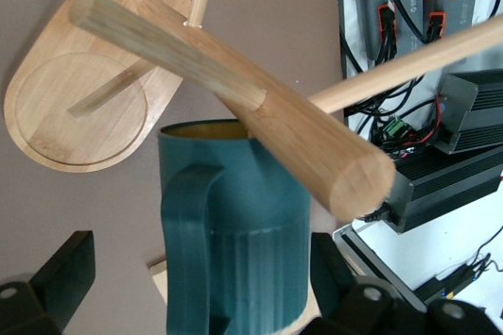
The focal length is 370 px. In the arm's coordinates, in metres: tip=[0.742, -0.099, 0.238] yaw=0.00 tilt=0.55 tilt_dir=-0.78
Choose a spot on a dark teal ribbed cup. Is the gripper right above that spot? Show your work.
Dark teal ribbed cup: pixel (235, 220)
Going straight down, the gripper lands at: (202, 253)
Error right in the image ≈ 0.014 m
Error up in the image ≈ 0.018 m
Image right, in the arm's axes = (cos(yaw), sin(yaw)) = (cos(0.00), sin(0.00)) = (1.000, 0.000)
Image up, in the arm's axes = (-sin(yaw), cos(yaw)) = (0.000, 1.000)
Move = error right · image right + error up · image up = 0.014 · (1.000, 0.000) + 0.018 · (0.000, 1.000) = (0.014, 0.018) m
Target = tip + move = (0.742, -0.099) + (0.014, 0.018) = (0.756, -0.081) m
Distance to move = √(0.014² + 0.018²) = 0.023 m
Lined up (within 0.02 m)? 0.023 ≥ 0.02, so no
